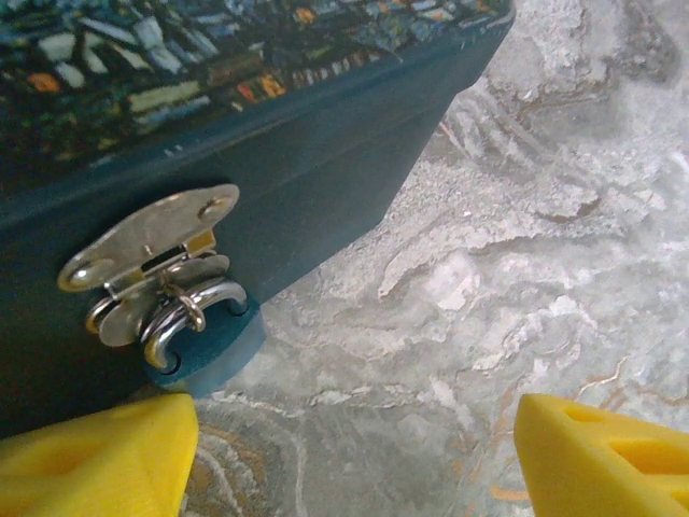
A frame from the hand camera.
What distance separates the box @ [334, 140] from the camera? 70 mm
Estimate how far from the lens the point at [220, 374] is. 95 mm
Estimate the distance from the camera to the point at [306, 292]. 123 mm
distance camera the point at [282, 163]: 64 mm
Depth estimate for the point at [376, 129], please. 78 mm
